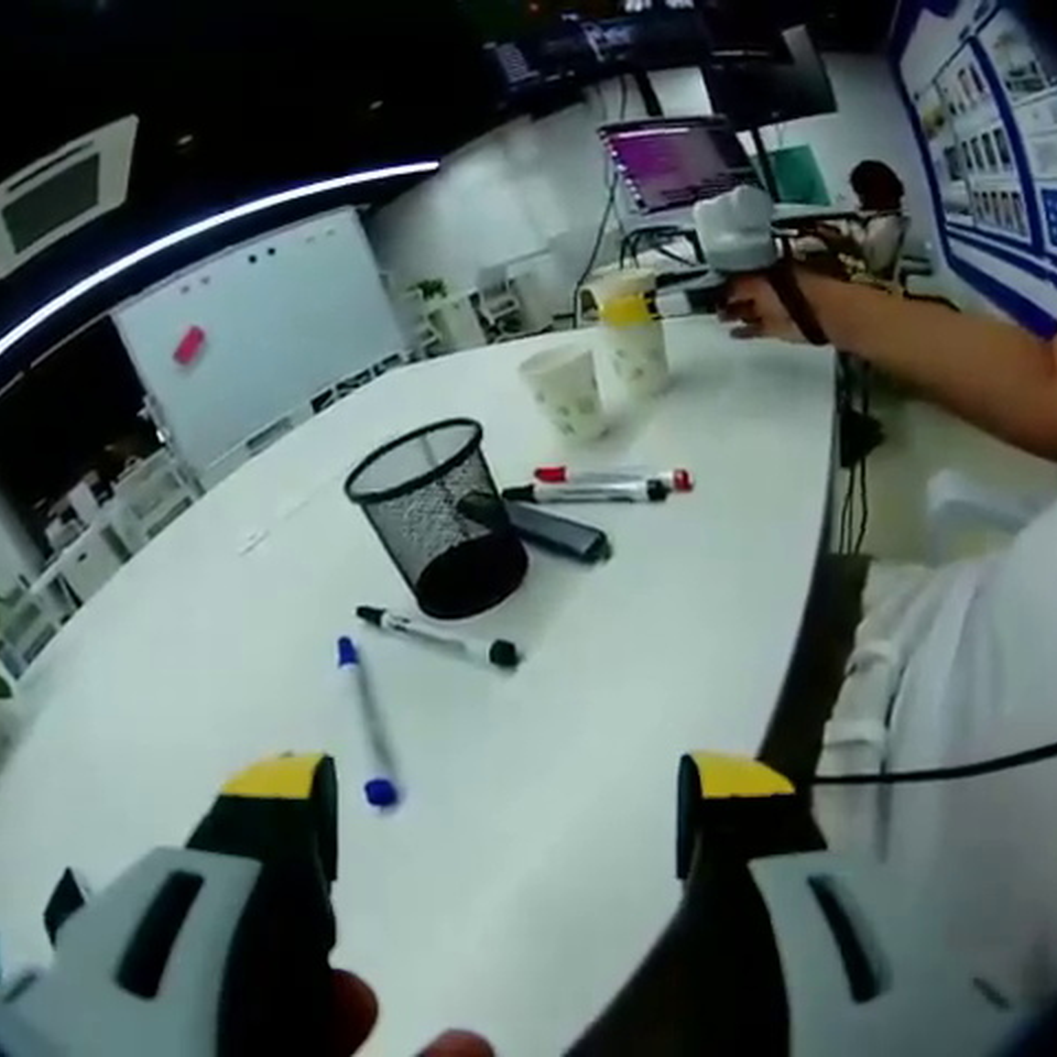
> At the same distance, could all of the whiteboard @ (291, 307) be captured in a frame sized to just contain the paper cup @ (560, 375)? Format: JSON
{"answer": "no"}
> Sorting the image centre and the whiteboard @ (291, 307) by x ascending, which comes first, the centre or the object? Format: JSON
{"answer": "the object"}
> Is this statement true or false: the paper cup is larger than the whiteboard @ (291, 307) in real life? Format: JSON
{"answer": "false"}
